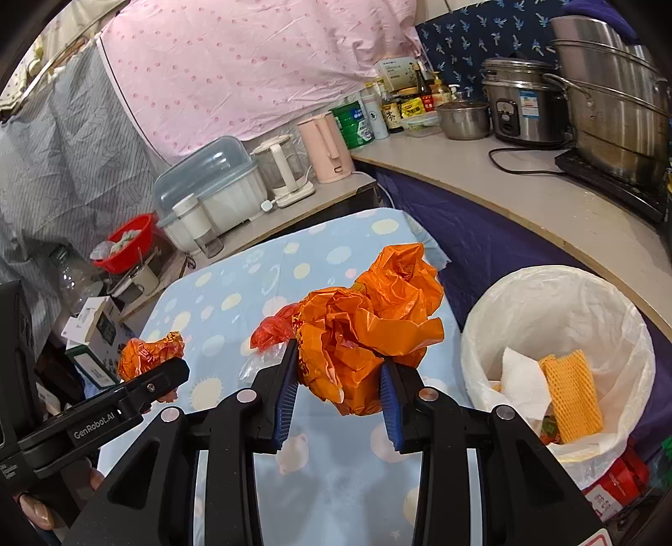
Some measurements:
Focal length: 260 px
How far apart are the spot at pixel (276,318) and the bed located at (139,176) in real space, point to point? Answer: I can't see the bed here.
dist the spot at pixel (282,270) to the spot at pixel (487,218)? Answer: 46 centimeters
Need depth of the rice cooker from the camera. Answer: 42 centimeters
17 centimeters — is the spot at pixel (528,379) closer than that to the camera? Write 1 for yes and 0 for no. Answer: 0
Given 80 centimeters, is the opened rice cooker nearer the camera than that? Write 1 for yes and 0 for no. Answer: I can't tell, because I don't see any opened rice cooker.
